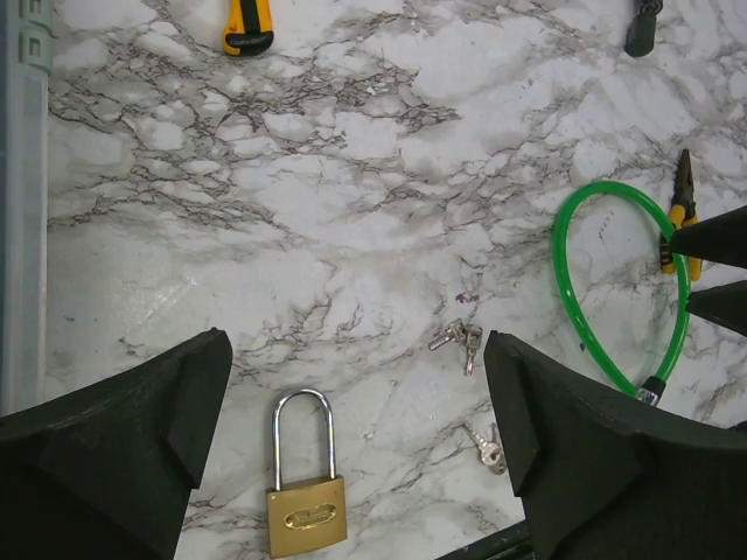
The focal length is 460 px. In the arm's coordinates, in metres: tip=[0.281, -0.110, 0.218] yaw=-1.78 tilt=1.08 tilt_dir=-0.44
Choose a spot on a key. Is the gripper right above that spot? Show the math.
Key: pixel (491, 454)
Spot straight below the gripper: (256, 351)
Error right in the image ≈ 0.208 m
Error up in the image ≈ -0.089 m
Image right, in the arm's axes = (cos(yaw), sin(yaw)) = (cos(-1.78), sin(-1.78)) = (-0.208, -0.978)
Image up, in the arm's axes = (-sin(yaw), cos(yaw)) = (0.978, -0.208)
Move = error right × image right + error up × image up = 0.208 × (-0.208, -0.978) + (-0.089) × (0.978, -0.208) = (-0.130, -0.185) m
Target = tip + move = (0.281, -0.110) + (-0.130, -0.185) = (0.151, -0.295) m
Distance to move = √((-0.130)² + (-0.185)²) = 0.226 m
Lined up (within 0.02 m)? 0.226 ≥ 0.02, so no
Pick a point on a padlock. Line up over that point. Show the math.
Padlock: pixel (307, 519)
Spot straight below the gripper: (256, 351)
Error right in the image ≈ 0.038 m
Error up in the image ≈ -0.119 m
Image right, in the arm's axes = (cos(yaw), sin(yaw)) = (cos(-1.78), sin(-1.78)) = (-0.208, -0.978)
Image up, in the arm's axes = (-sin(yaw), cos(yaw)) = (0.978, -0.208)
Move = error right × image right + error up × image up = 0.038 × (-0.208, -0.978) + (-0.119) × (0.978, -0.208) = (-0.124, -0.012) m
Target = tip + move = (0.281, -0.110) + (-0.124, -0.012) = (0.157, -0.122) m
Distance to move = √((-0.124)² + (-0.012)²) = 0.125 m
Lined up already (within 0.02 m)? 0.125 ≥ 0.02, so no
